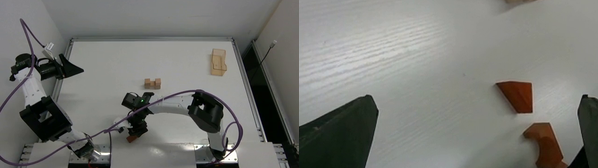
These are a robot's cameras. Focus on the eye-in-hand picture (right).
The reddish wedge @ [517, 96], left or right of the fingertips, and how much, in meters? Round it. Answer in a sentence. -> Taken left-right from the claw, the reddish wedge @ [517, 96] is located 0.04 meters to the right.
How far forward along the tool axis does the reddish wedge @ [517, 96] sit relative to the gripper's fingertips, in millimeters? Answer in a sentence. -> Looking down the gripper's axis, the fingertips are behind the reddish wedge @ [517, 96] by 190 millimeters.
